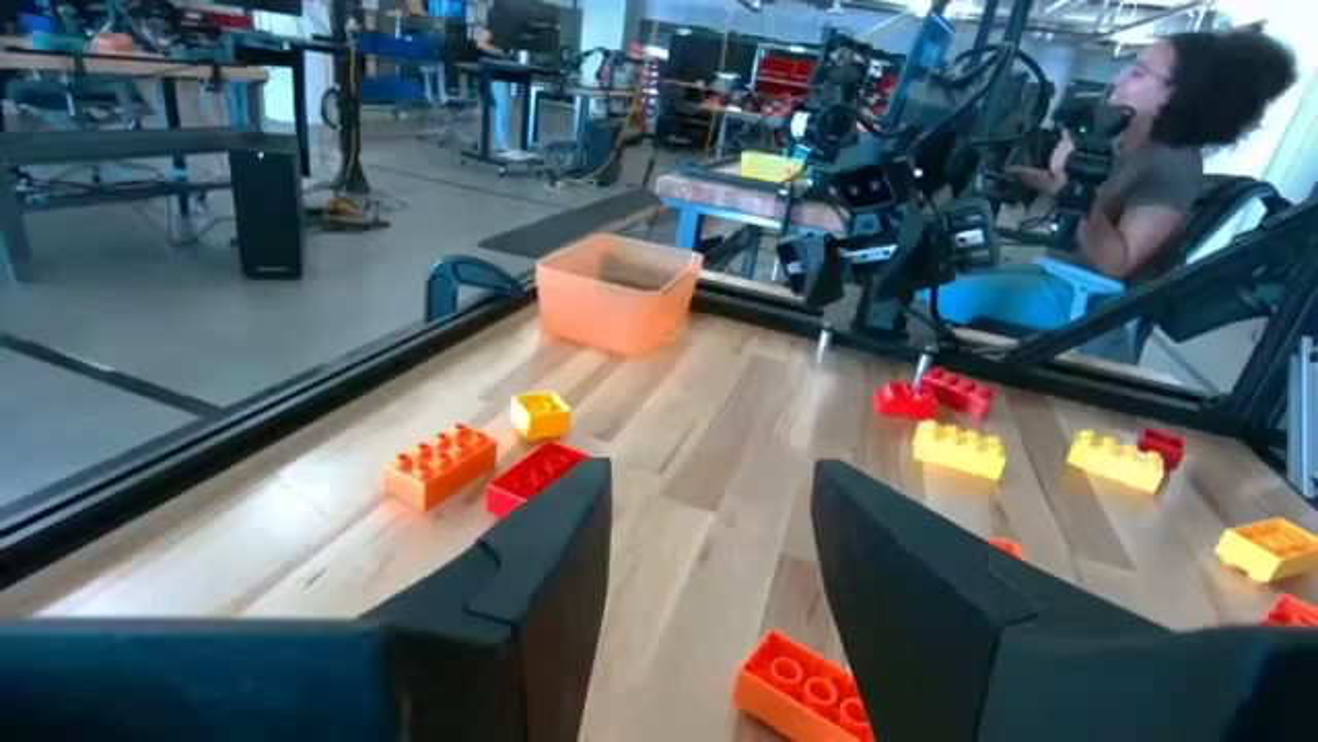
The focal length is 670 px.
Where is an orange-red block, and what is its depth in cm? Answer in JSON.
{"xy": [427, 473], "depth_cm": 38.1}
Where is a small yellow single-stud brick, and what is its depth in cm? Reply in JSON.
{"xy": [1269, 547], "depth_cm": 43.0}
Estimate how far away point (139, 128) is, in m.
3.084
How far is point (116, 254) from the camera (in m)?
3.097
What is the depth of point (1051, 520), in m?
0.465
